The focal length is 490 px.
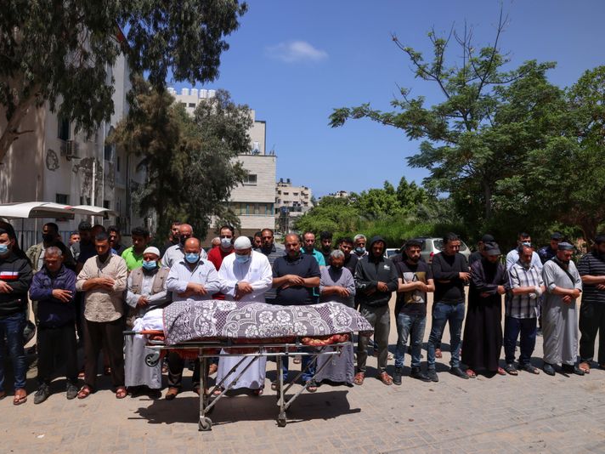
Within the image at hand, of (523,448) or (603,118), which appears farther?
(603,118)

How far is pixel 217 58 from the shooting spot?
14.5 meters

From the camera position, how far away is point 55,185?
53.6 ft

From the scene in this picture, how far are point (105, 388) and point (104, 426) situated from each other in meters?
1.19

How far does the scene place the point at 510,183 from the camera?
67.2 ft

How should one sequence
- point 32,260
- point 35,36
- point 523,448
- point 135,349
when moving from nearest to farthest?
point 523,448 → point 135,349 → point 32,260 → point 35,36

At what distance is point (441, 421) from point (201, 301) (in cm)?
276

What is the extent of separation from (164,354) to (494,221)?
19.5 metres

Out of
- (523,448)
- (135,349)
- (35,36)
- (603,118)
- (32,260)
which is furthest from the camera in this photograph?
(603,118)

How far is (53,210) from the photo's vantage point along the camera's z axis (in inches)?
242

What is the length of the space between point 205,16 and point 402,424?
1222cm

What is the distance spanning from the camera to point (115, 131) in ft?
73.7

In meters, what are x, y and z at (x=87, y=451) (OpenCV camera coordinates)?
(-1.90, 1.97, 4.27)

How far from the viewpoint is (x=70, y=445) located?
437 cm

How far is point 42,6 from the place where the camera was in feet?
32.3

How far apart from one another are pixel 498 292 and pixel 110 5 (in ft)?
31.7

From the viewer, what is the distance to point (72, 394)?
18.1ft

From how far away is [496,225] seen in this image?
70.8ft

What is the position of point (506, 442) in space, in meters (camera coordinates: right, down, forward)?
(1.90, 2.01, 4.61)

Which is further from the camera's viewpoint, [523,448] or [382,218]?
[382,218]

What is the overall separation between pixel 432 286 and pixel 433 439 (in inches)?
86.3

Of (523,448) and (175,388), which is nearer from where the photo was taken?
(523,448)

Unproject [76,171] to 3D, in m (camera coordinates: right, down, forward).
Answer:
(-8.39, -2.07, 18.02)
